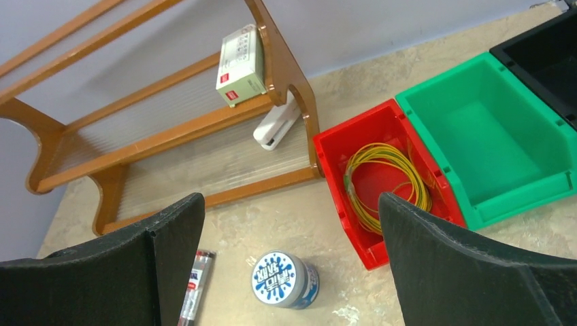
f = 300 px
Suppose another picture is butted against this photo's right edge. Is the black bin at pixel [537, 53] nearer that shared border than the opposite edge? yes
Is the strip of image to the left of the red plastic bin at pixel [381, 125] wider than the strip to its right? yes
If the photo were mistakenly rotated 180 degrees and then flipped top-to-bottom, which side of centre would the black bin at pixel [537, 53] be on, right or left? left
